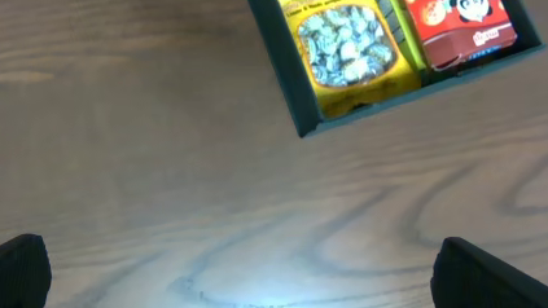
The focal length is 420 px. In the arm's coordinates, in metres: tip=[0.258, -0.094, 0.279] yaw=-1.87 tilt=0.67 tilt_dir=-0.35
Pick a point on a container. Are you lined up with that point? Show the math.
Container: at (271, 31)
Going straight down, the gripper lands at: (222, 216)
Gap right in the image: about 0.041 m
Gap up in the image: about 0.163 m
Image right, in the arm's axes = (cos(yaw), sin(yaw)) = (cos(-1.87), sin(-1.87)) = (-0.295, -0.956)
Image up, in the arm's axes = (-sin(yaw), cos(yaw)) = (0.956, -0.295)
Move = gap right * image right + gap up * image up = 0.041 * (-0.295, -0.956) + 0.163 * (0.956, -0.295) = (0.144, -0.087) m
Target = tip + move = (0.258, -0.094) + (0.144, -0.087) = (0.402, -0.181) m
Length of the move = sqrt(0.144^2 + (-0.087)^2) = 0.168 m
Lined up (within 0.02 m)? 0.168 >= 0.02, so no
